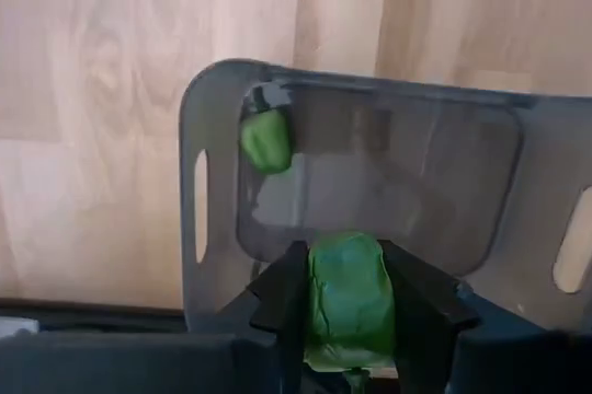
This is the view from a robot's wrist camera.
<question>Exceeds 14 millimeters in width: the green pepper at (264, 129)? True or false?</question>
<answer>True</answer>
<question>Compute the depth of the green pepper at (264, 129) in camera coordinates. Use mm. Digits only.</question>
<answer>193</answer>
